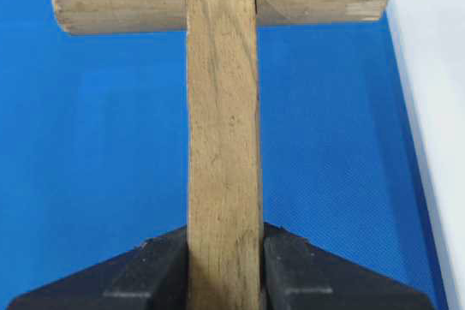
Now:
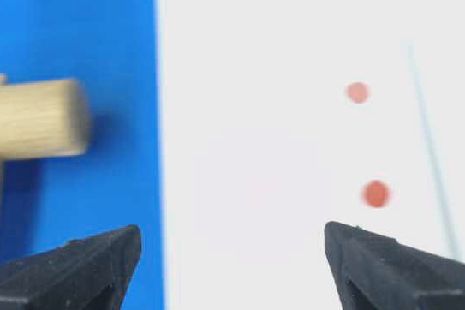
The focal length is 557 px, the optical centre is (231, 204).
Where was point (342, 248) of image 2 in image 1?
on the gripper
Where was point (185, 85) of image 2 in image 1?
[420, 80]
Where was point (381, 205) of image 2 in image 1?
out of view
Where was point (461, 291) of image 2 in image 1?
on the gripper
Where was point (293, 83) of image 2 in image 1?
out of view
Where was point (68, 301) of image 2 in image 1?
on the gripper
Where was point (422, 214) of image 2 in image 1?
out of view
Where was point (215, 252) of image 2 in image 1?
out of view
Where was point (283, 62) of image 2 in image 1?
out of view
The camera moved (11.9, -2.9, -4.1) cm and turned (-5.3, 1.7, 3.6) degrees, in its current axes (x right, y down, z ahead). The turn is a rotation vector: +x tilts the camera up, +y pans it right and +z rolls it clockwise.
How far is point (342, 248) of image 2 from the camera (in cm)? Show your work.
Same point in image 1: it moves with the camera, so can't triangulate
Estimated depth: about 13.9 cm
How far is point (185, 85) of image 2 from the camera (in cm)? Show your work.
Same point in image 1: (420, 80)
Lens distortion: small
Corrected for the turn = (420, 80) rotated by (5.3, -1.7, -3.6) degrees = (397, 15)
Parallax in x = 397 - 185 = 212 px
Pixels from centre = 397 - 231 = 166 px
Depth = (focal length * move right - pixels from centre * move ahead) / parallax = (557 * 11.9 - 166 * (-4.1)) / 212 = (6628.3 - (-680.6)) / 212 = 7308.9 / 212 = 34.5 cm
